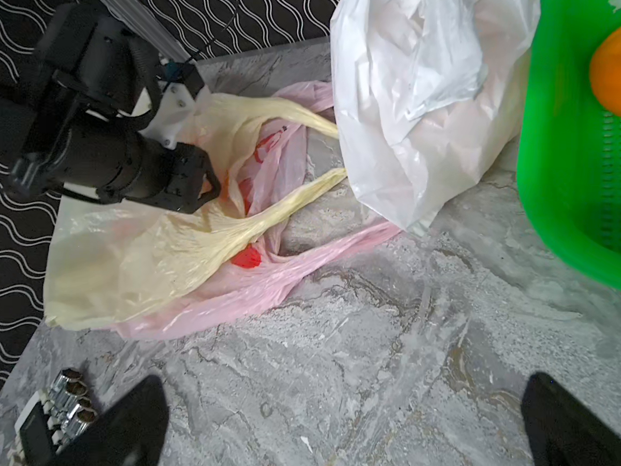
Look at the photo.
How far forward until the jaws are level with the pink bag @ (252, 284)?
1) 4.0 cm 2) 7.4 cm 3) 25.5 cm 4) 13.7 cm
3)
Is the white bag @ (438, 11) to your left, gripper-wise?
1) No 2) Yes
1)
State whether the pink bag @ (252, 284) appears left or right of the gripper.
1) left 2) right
1)
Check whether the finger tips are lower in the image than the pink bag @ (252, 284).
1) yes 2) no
1)
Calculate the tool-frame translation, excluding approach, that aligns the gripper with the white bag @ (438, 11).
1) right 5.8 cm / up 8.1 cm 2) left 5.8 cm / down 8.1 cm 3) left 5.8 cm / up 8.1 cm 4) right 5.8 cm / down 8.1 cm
1)
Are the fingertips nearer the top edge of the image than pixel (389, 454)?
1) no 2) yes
2)
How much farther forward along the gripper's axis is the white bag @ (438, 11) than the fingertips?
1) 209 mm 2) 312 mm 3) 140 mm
1)
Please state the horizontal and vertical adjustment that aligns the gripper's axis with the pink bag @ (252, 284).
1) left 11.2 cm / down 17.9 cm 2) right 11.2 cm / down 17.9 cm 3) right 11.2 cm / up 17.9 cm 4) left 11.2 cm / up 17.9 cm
1)
